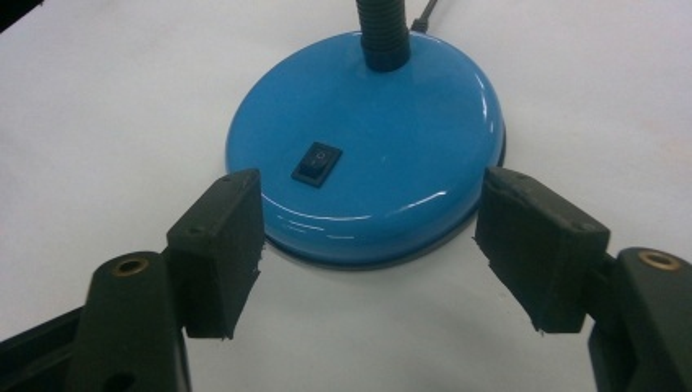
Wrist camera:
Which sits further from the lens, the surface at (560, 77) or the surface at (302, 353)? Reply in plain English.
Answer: Looks like the surface at (560, 77).
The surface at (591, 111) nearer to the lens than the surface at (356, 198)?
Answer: No
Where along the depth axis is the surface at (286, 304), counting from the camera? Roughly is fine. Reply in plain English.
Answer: It's roughly 0.16 m from the lens.
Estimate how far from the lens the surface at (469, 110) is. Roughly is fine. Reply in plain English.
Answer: The surface at (469, 110) sits about 0.16 m away.
